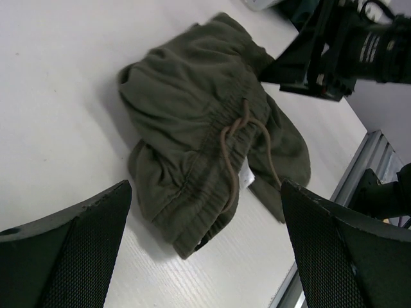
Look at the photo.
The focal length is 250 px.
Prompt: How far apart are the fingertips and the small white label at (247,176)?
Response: About 16.3 centimetres

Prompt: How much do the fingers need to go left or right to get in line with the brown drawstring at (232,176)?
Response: Right 2.7 centimetres

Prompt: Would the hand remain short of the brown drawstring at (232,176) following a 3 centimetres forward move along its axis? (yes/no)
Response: Yes

